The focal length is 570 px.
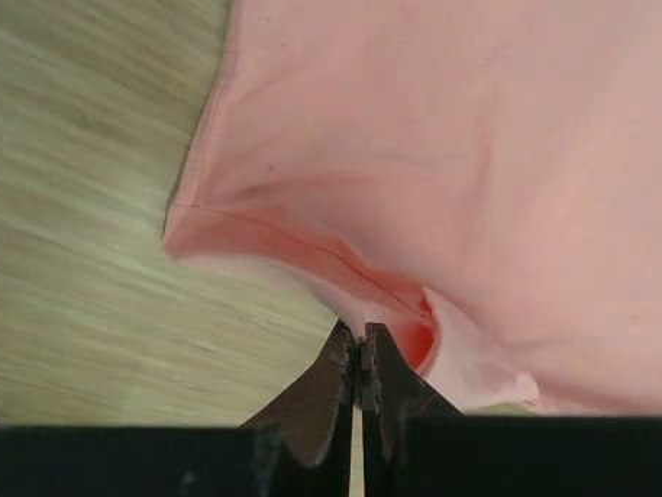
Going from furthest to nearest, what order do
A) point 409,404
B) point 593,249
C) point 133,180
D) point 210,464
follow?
point 593,249 > point 133,180 > point 409,404 > point 210,464

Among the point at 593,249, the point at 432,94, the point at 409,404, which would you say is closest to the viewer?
the point at 409,404

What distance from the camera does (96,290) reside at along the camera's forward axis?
263 millimetres

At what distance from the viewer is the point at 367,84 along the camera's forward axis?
10.18 inches

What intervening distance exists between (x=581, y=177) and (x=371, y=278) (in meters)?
0.13

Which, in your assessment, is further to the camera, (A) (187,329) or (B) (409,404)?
(A) (187,329)

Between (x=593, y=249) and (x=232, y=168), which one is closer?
(x=232, y=168)

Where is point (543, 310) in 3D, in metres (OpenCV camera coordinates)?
(0.132, 0.039, 0.343)

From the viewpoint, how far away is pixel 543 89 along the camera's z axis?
283 millimetres

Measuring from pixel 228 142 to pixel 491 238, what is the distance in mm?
151

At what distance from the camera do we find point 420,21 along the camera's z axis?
0.832 ft

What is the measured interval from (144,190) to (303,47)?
9.2 cm

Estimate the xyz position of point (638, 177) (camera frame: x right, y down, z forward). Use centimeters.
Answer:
(18.1, -4.2, 32.1)

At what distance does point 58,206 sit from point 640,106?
0.974ft

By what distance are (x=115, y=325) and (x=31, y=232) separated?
5.5 cm

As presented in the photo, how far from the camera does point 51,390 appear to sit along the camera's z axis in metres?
0.28

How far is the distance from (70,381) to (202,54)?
0.16m

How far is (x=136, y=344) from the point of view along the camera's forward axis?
27.8 centimetres

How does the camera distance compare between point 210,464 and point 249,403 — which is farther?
point 249,403

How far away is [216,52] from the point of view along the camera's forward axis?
23.8 cm

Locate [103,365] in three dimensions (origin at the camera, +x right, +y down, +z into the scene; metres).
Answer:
(-0.108, 0.056, 0.278)

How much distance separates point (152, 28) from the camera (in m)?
0.23

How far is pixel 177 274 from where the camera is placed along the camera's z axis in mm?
270
